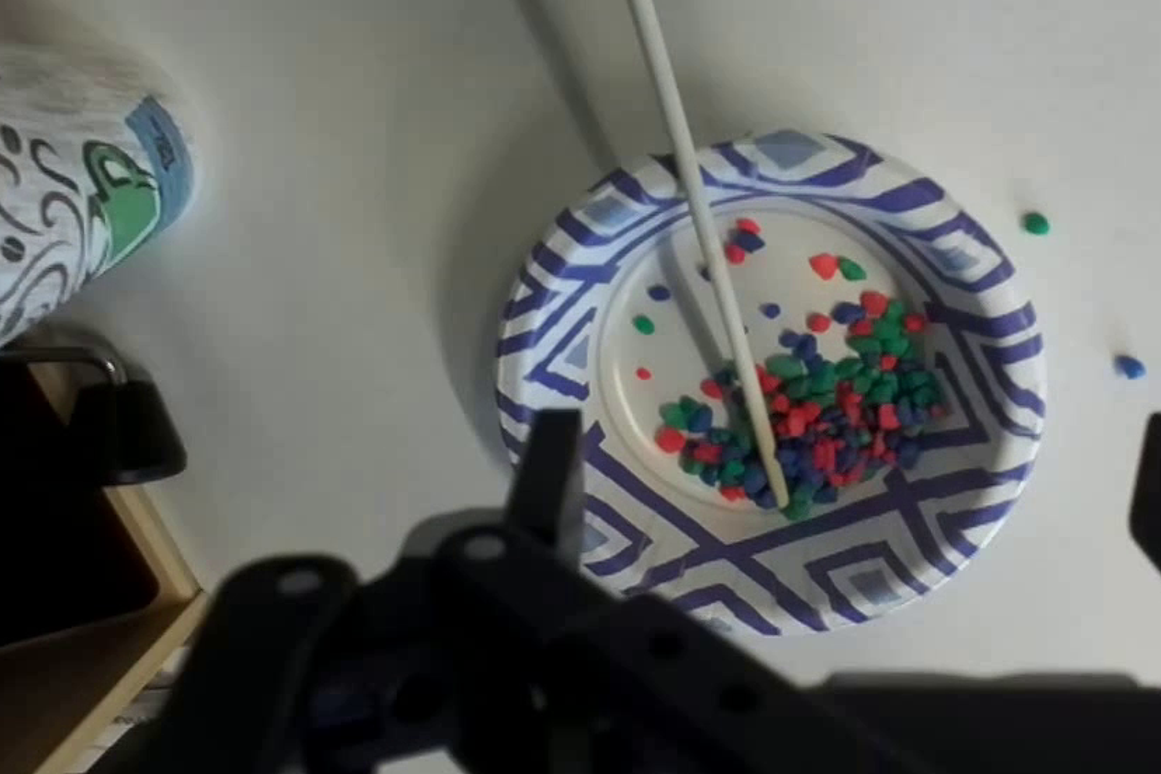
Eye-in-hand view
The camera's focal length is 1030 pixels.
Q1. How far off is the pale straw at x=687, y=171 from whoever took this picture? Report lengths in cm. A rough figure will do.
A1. Approximately 25 cm.

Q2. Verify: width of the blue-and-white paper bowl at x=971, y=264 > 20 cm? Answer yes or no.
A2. No

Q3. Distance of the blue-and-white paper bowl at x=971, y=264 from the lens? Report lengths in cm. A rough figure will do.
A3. 26 cm.

